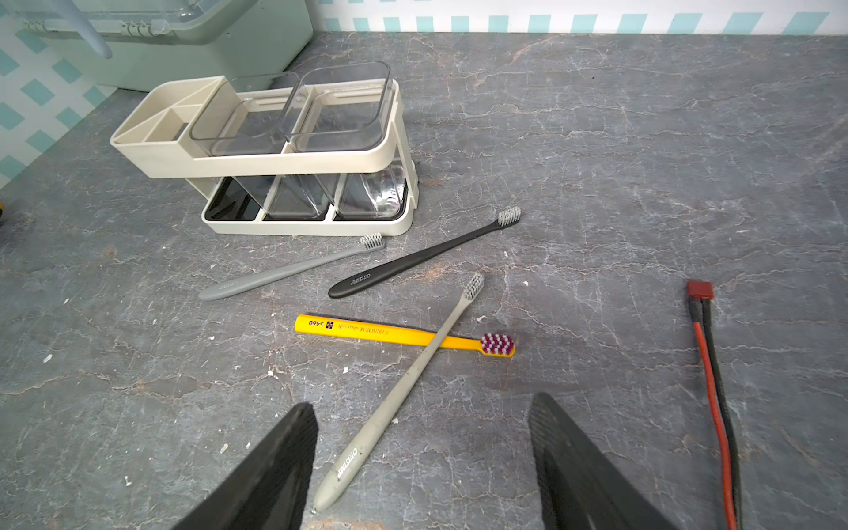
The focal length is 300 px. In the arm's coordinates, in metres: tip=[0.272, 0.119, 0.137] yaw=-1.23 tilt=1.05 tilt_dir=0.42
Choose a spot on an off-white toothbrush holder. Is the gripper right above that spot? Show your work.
Off-white toothbrush holder: at (275, 158)
Where the gripper would land: (446, 446)
Error right in the image: about -0.113 m
Error up in the image: about 0.171 m
Image right, in the arm's axes = (cos(yaw), sin(yaw)) = (cos(-1.23), sin(-1.23)) = (0.334, -0.942)
Image up, in the arm's axes = (-sin(yaw), cos(yaw)) = (0.942, 0.334)
Move = error right * image right + error up * image up = -0.113 * (0.334, -0.942) + 0.171 * (0.942, 0.334) = (0.123, 0.164) m
Goal = tip + move = (0.272, 0.119) + (0.123, 0.164) = (0.395, 0.283) m
Distance to move = sqrt(0.123^2 + 0.164^2) = 0.205 m
Lined up (within 0.02 m)? 0.205 >= 0.02, so no
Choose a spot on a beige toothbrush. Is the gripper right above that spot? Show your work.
Beige toothbrush: at (412, 380)
Where the gripper would land: (446, 446)
Error right in the image: about -0.022 m
Error up in the image: about 0.039 m
Image right, in the arm's axes = (cos(yaw), sin(yaw)) = (cos(-1.23), sin(-1.23)) = (0.334, -0.942)
Image up, in the arm's axes = (-sin(yaw), cos(yaw)) = (0.942, 0.334)
Move = error right * image right + error up * image up = -0.022 * (0.334, -0.942) + 0.039 * (0.942, 0.334) = (0.029, 0.034) m
Goal = tip + move = (0.272, 0.119) + (0.029, 0.034) = (0.301, 0.153) m
Distance to move = sqrt(0.029^2 + 0.034^2) = 0.045 m
Lined up (within 0.02 m)? 0.045 >= 0.02, so no
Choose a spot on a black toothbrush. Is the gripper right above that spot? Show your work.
Black toothbrush: at (422, 257)
Where the gripper would land: (446, 446)
Error right in the image: about -0.014 m
Error up in the image: about 0.139 m
Image right, in the arm's axes = (cos(yaw), sin(yaw)) = (cos(-1.23), sin(-1.23)) = (0.334, -0.942)
Image up, in the arm's axes = (-sin(yaw), cos(yaw)) = (0.942, 0.334)
Move = error right * image right + error up * image up = -0.014 * (0.334, -0.942) + 0.139 * (0.942, 0.334) = (0.126, 0.060) m
Goal = tip + move = (0.272, 0.119) + (0.126, 0.060) = (0.398, 0.179) m
Distance to move = sqrt(0.126^2 + 0.060^2) = 0.140 m
Lined up (within 0.02 m)? 0.140 >= 0.02, so no
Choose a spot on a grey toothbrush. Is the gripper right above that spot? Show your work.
Grey toothbrush: at (293, 270)
Where the gripper would land: (446, 446)
Error right in the image: about -0.139 m
Error up in the image: about 0.136 m
Image right, in the arm's axes = (cos(yaw), sin(yaw)) = (cos(-1.23), sin(-1.23)) = (0.334, -0.942)
Image up, in the arm's axes = (-sin(yaw), cos(yaw)) = (0.942, 0.334)
Move = error right * image right + error up * image up = -0.139 * (0.334, -0.942) + 0.136 * (0.942, 0.334) = (0.082, 0.176) m
Goal = tip + move = (0.272, 0.119) + (0.082, 0.176) = (0.354, 0.295) m
Distance to move = sqrt(0.082^2 + 0.176^2) = 0.194 m
Lined up (within 0.02 m)? 0.194 >= 0.02, so no
